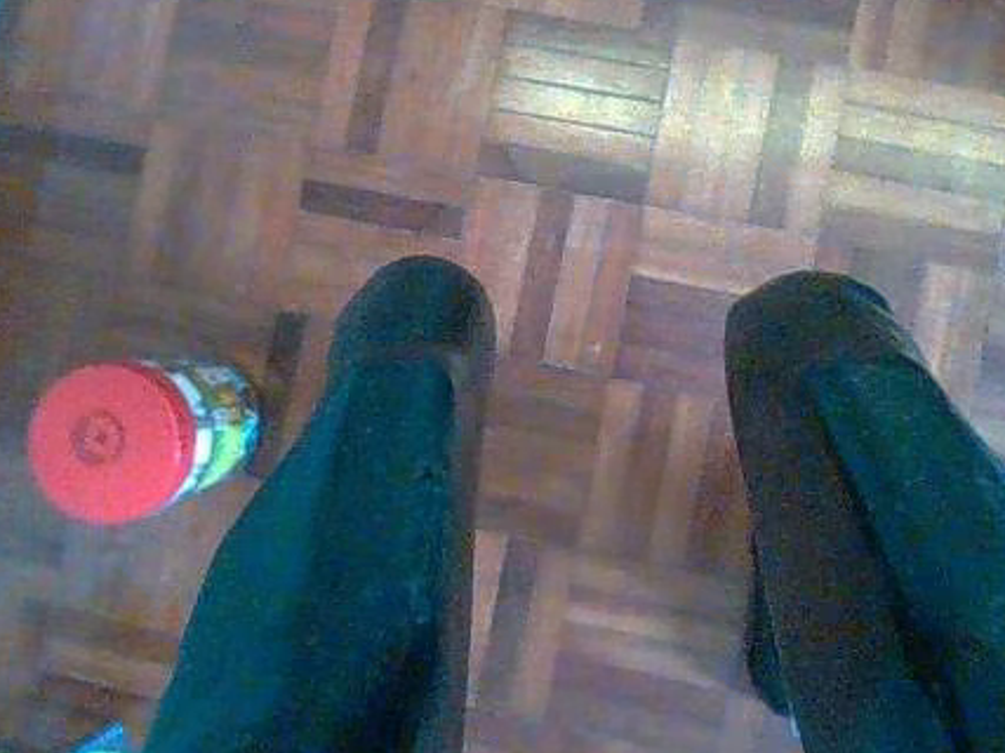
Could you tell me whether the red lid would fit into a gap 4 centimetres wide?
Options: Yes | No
No
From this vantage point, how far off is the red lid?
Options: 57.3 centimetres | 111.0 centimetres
57.3 centimetres
